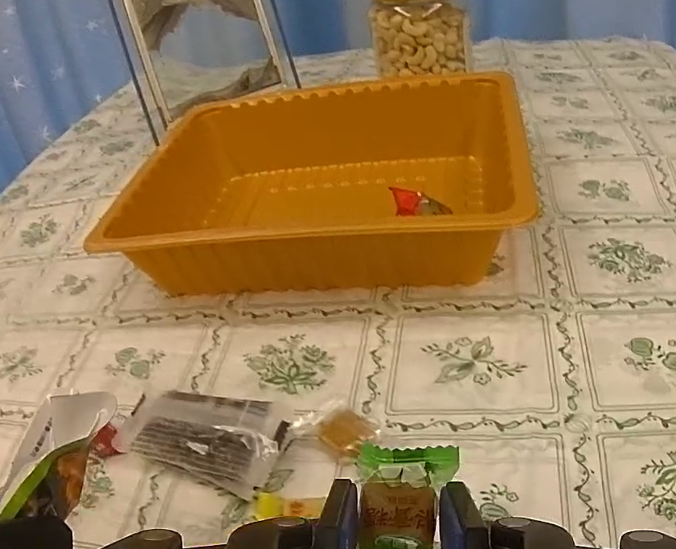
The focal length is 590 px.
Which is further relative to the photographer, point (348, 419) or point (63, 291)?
point (63, 291)

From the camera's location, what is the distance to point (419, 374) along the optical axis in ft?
0.982

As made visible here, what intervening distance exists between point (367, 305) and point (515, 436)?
0.128m

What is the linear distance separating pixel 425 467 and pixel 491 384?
156 mm

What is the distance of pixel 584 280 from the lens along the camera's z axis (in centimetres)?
33.6

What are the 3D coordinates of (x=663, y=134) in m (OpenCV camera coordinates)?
(0.282, -0.132, 0.466)

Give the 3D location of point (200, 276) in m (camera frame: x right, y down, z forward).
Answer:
(-0.087, 0.000, 0.374)

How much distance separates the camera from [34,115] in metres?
0.989

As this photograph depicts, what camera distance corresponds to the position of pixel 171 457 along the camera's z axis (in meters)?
0.265

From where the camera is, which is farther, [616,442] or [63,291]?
[63,291]

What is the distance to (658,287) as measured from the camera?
0.318m

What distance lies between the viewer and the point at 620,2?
0.720 meters

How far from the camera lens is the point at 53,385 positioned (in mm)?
348

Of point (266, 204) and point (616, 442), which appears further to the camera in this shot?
point (266, 204)

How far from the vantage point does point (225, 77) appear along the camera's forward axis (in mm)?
613

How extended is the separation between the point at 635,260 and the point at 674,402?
11.8 centimetres

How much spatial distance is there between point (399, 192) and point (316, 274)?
76mm

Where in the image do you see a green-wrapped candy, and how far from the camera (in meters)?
(399, 507), 0.129 meters

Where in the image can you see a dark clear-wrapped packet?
(206,443)
